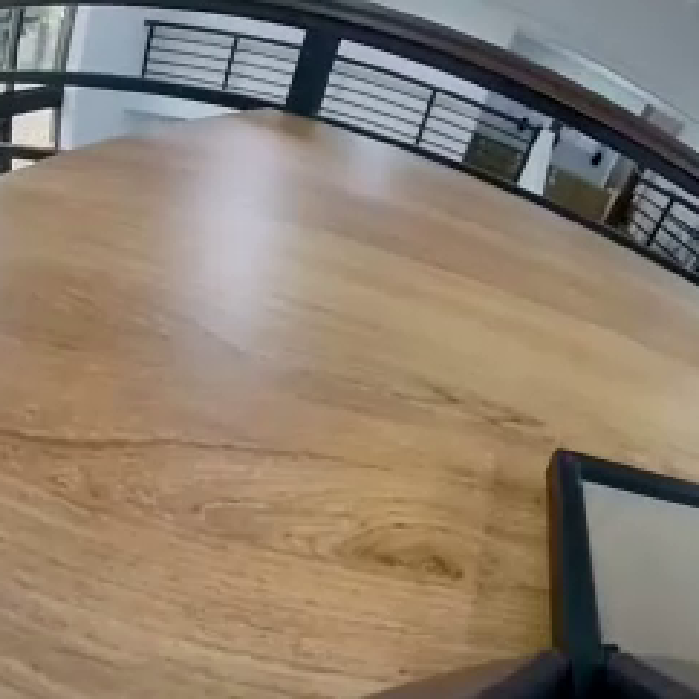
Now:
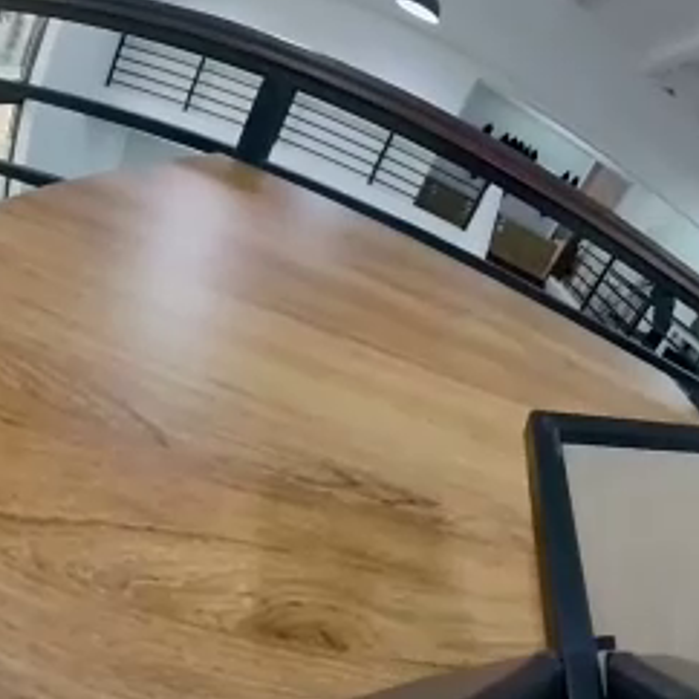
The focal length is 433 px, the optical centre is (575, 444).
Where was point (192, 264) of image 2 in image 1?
[255, 197]
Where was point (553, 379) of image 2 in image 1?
[635, 308]
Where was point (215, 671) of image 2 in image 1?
[306, 605]
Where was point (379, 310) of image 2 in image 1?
[454, 238]
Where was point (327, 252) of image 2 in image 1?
[391, 187]
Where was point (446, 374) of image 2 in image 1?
[531, 298]
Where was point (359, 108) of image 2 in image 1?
[407, 50]
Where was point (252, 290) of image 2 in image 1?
[318, 218]
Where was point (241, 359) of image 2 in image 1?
[317, 279]
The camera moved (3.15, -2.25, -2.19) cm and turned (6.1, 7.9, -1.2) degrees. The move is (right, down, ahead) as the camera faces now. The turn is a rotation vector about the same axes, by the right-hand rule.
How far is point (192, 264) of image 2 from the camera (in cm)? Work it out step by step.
Same point in image 1: (255, 197)
Lens distortion: too large to triangulate
Estimated depth ≈ 26.7 cm
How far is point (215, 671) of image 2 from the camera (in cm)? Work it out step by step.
Same point in image 1: (306, 605)
Lens distortion: too large to triangulate
Estimated depth ≈ 11.0 cm
